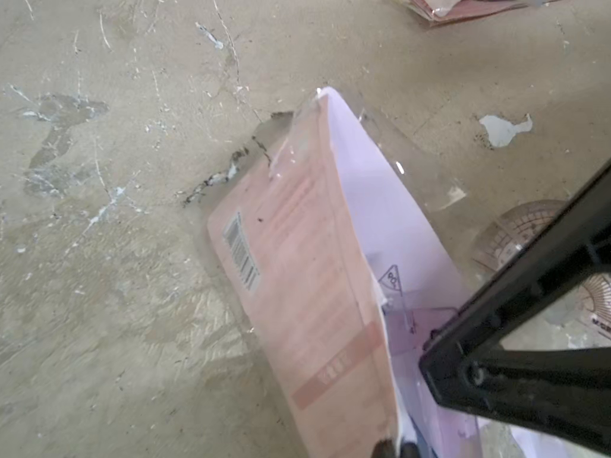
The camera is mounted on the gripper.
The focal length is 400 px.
Tell me: the surface at (260,254) or the surface at (185,228), which is nearer the camera?
A) the surface at (185,228)
B) the surface at (260,254)
B
What is the distance between the camera and the surface at (546,123)?
A) 200 mm
B) 123 mm
A
What's the range from the camera to the surface at (503,164)?
A) 339 mm
B) 191 mm
C) 601 mm
B
How far away does the surface at (201,348) sit from the point where this was shot?
A) 274 mm
B) 713 mm
C) 443 mm
D) 170 mm
D
How much farther from the viewer is the surface at (535,152) than the surface at (550,408)?
A) 107 mm
B) 64 mm
A
